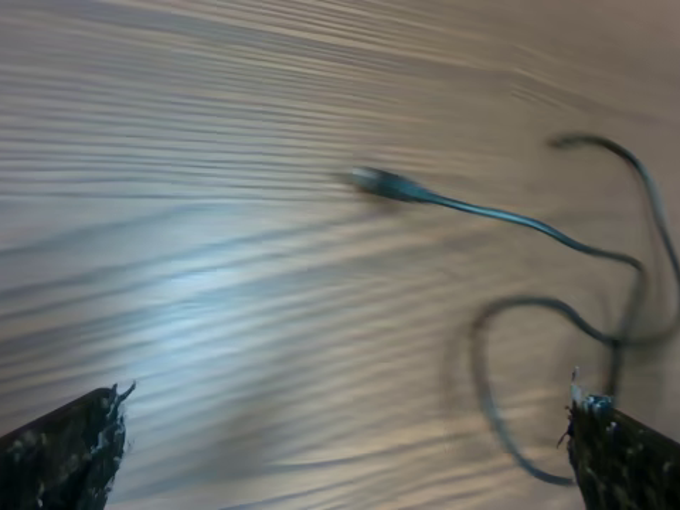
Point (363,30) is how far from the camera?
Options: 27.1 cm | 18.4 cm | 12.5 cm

27.1 cm

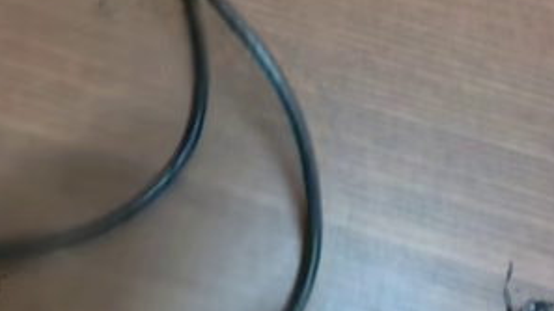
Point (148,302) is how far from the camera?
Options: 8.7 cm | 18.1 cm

18.1 cm

